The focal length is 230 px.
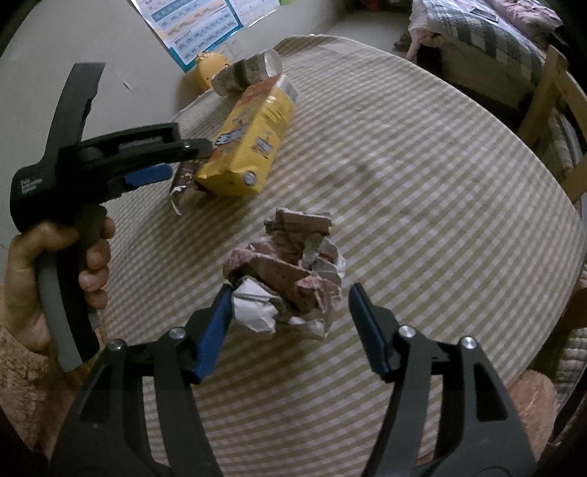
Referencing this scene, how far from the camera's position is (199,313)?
8.8 cm

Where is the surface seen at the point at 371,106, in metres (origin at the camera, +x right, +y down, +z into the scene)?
(0.081, -0.134, 0.194)

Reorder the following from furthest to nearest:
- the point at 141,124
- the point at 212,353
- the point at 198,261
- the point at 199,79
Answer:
1. the point at 199,79
2. the point at 141,124
3. the point at 198,261
4. the point at 212,353

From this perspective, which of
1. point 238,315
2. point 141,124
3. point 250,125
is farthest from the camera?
point 141,124

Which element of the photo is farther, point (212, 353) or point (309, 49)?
point (309, 49)

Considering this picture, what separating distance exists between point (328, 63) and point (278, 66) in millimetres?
69

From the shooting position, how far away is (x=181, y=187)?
19.9cm

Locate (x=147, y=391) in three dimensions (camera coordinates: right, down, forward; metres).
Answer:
(-0.150, 0.160, 0.158)

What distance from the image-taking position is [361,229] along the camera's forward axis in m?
0.156

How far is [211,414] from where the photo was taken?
136 millimetres

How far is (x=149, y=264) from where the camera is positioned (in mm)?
210

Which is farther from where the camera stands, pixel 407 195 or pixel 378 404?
pixel 407 195

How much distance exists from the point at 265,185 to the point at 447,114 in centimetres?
20.1

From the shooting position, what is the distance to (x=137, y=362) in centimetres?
6.0

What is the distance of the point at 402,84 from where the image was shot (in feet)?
0.639

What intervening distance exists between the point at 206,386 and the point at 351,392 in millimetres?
114

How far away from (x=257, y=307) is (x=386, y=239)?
0.097 m

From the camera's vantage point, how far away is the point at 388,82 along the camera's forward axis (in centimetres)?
20.1

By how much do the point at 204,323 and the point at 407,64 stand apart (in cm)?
34.4

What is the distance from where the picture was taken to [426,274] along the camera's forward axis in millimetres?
132

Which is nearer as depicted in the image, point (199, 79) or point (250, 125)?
point (250, 125)

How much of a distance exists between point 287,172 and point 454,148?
15.6cm

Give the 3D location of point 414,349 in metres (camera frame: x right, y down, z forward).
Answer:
(0.042, 0.039, 0.064)
